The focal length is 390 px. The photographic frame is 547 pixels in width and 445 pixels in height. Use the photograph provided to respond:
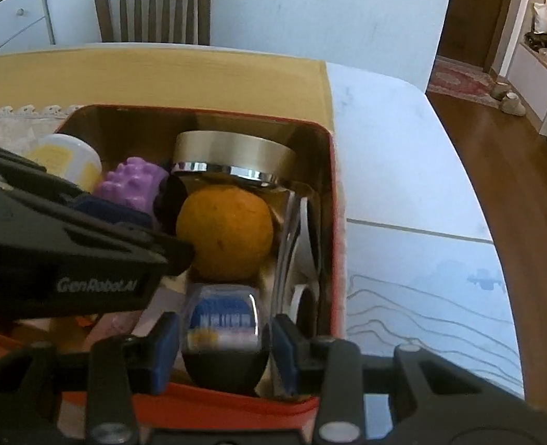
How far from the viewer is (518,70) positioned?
7.286 feet

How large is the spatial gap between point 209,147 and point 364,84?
0.978ft

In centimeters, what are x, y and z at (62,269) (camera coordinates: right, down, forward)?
(-4.9, 1.1, 8.0)

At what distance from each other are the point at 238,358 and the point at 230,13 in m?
1.152

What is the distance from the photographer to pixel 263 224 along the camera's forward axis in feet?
0.660

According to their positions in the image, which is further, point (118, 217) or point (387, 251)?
point (387, 251)

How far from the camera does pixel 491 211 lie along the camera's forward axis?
1472 mm

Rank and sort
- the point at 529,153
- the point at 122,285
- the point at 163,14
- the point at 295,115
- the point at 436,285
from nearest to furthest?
the point at 122,285 < the point at 436,285 < the point at 295,115 < the point at 163,14 < the point at 529,153

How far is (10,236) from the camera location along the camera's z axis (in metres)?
0.069

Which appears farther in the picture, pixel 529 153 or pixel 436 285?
pixel 529 153

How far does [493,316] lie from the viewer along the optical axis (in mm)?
234

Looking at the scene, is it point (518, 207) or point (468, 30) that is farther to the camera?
point (468, 30)

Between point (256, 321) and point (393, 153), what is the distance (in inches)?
10.20

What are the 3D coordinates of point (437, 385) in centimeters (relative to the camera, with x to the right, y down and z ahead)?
(3.9, 3.7, 7.8)

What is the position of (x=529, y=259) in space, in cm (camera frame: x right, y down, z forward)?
(103.9, 14.0, 130.4)

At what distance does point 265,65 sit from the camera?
441mm

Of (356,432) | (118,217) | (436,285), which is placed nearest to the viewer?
(356,432)

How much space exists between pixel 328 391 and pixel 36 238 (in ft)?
0.236

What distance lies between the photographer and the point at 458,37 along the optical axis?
7.819ft

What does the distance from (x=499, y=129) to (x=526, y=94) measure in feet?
1.784

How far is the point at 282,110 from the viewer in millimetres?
374

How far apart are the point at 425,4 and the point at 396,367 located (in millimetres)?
1212

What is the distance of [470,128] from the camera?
1.941 m
